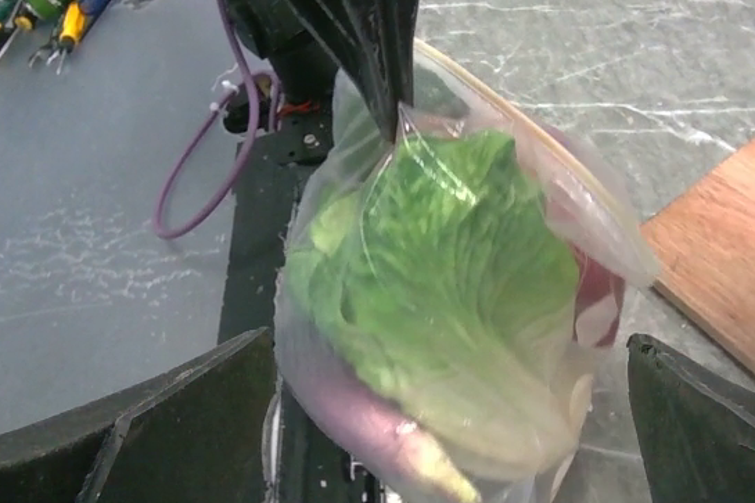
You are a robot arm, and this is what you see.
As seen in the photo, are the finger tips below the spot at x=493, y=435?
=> no
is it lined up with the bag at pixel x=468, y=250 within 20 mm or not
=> no
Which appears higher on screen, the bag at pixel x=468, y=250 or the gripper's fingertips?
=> the bag at pixel x=468, y=250
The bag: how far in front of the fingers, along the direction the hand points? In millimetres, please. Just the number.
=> 73
